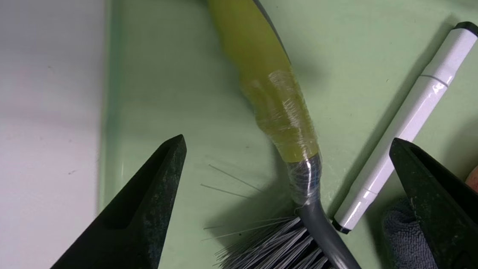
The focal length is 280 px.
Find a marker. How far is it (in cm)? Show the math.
Pixel: (415, 117)
Edge pixels: (393, 118), (417, 134)
Apparent size = √((417 - 393)² + (134 - 118)²) = 29 px
Physical size ≈ 1.8 cm
Distance from the camera = focal length · physical size / apparent size = 280 · 1.8 / 29 = 17.4 cm
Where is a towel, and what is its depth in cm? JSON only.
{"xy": [409, 253], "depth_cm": 17.6}
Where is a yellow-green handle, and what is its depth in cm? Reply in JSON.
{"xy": [270, 91], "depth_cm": 14.0}
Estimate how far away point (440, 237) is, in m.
0.087
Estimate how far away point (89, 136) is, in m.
0.163
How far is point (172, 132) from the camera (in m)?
0.169
